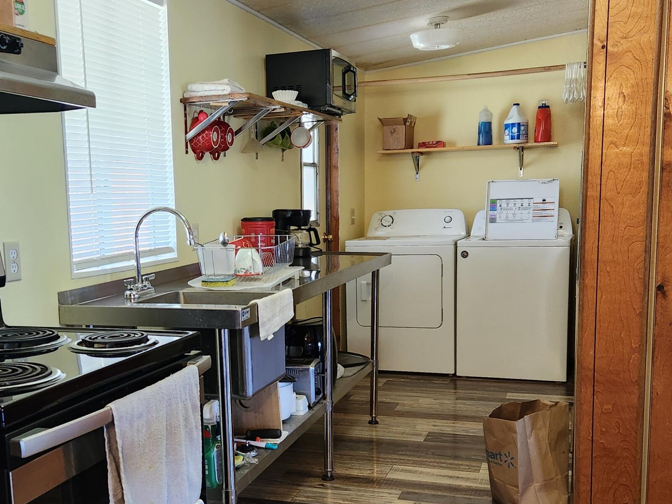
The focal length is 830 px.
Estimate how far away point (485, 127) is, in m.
5.883
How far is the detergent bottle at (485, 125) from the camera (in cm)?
593.0
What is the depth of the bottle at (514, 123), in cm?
603.7
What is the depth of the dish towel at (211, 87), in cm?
348.9
